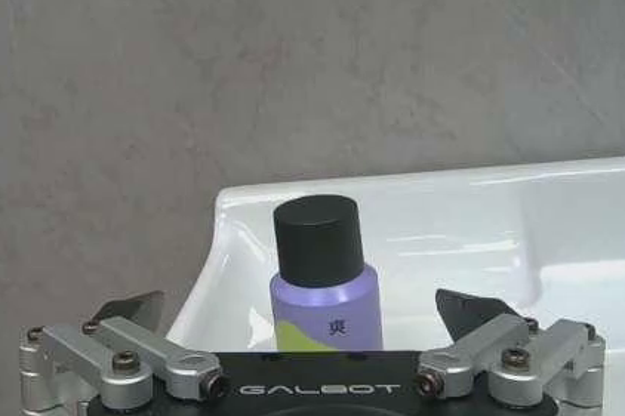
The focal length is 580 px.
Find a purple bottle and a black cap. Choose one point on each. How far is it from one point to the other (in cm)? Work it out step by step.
Purple bottle: pixel (325, 292), depth ≈ 21.6 cm
Black cap: pixel (316, 225), depth ≈ 21.6 cm
Gap in the image plane ≈ 2.5 cm
Depth gap = 21.6 - 21.6 = 0.0 cm
Total distance = √(gap in the image plane² + depth gap²) = √(2.5² + 0.0²) = 2.5 cm
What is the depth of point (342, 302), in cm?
21.5
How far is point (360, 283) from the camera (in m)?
0.221
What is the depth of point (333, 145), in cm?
42.9
